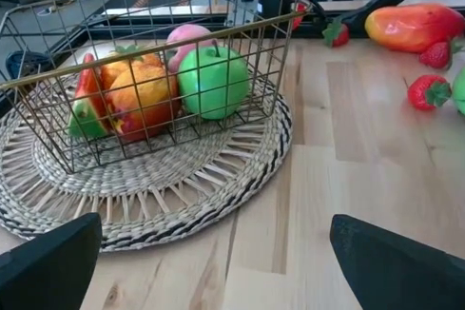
- the small red strawberry at pixel 429,92 left or right of hand: Right.
- distance, fingertips to the green apple at pixel 207,78: 9.4 inches.
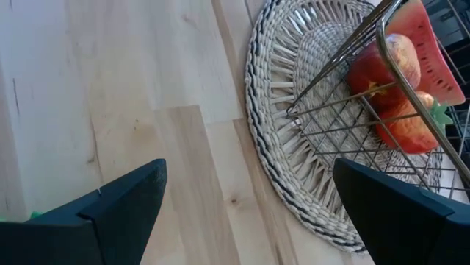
- the red slice at pixel 410,24 left or right of hand: Right.
